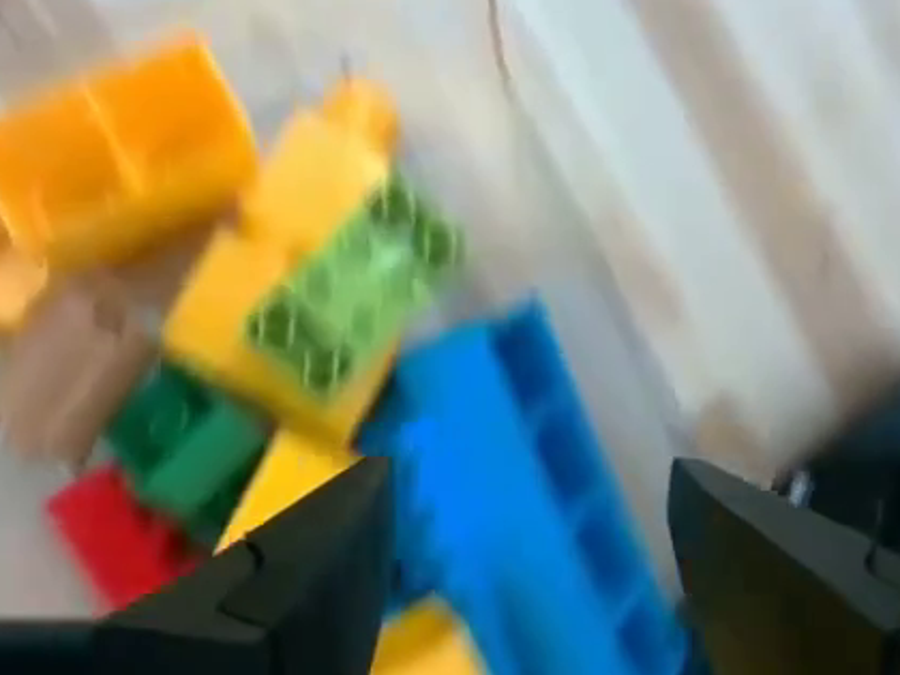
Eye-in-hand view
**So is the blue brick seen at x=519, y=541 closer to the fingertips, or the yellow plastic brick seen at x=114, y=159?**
blue brick

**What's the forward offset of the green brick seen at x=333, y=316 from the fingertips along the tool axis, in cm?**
8.9

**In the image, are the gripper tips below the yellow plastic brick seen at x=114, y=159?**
yes

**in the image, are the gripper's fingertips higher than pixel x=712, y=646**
yes

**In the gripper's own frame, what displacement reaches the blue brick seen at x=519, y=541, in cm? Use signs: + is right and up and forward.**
[0.5, -6.3, 7.6]

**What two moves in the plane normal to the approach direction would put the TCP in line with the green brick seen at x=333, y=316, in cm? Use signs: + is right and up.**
[-4.8, 0.1]

